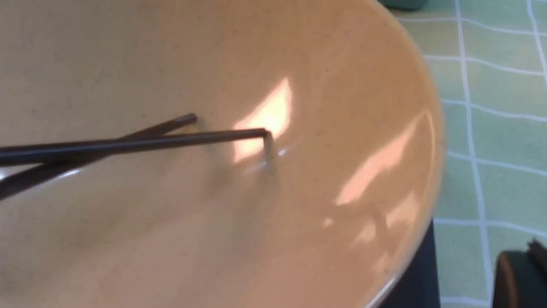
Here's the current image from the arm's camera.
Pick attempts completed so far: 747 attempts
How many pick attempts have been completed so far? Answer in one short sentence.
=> So far, 747 pick attempts have been completed.
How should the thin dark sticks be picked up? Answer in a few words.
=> Grip gently across the shafts
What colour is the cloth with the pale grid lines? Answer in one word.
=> Green
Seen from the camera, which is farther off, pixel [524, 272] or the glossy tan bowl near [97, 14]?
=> the glossy tan bowl near [97, 14]
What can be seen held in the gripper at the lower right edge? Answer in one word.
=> Nothing
